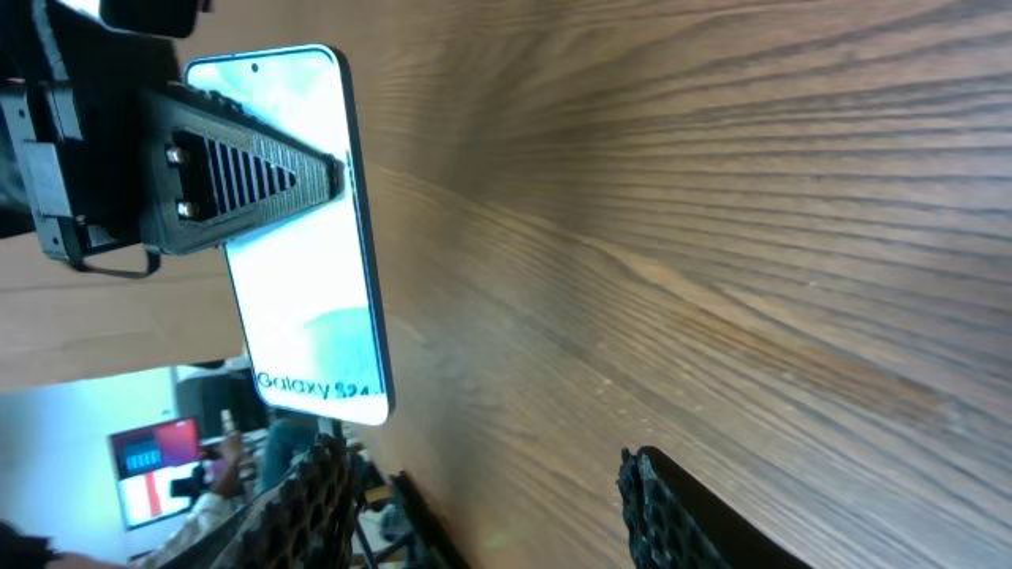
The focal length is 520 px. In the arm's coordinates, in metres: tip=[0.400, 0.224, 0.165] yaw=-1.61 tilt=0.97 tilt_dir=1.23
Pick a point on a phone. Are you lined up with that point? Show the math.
Phone: at (301, 260)
Where the gripper would land, going straight down: (871, 328)
Gap right in the picture: about -0.149 m
Gap up in the picture: about 0.022 m
Picture right, in the arm's axes = (cos(yaw), sin(yaw)) = (cos(-1.61), sin(-1.61)) = (-0.039, -0.999)
Picture up, in the arm's axes = (-sin(yaw), cos(yaw)) = (0.999, -0.039)
Move = gap right * picture right + gap up * picture up = -0.149 * (-0.039, -0.999) + 0.022 * (0.999, -0.039) = (0.028, 0.148) m
Goal = tip + move = (0.400, 0.224) + (0.028, 0.148) = (0.428, 0.372) m
Distance to move = sqrt(0.028^2 + 0.148^2) = 0.151 m
Lined up (within 0.02 m)? 0.151 >= 0.02, so no
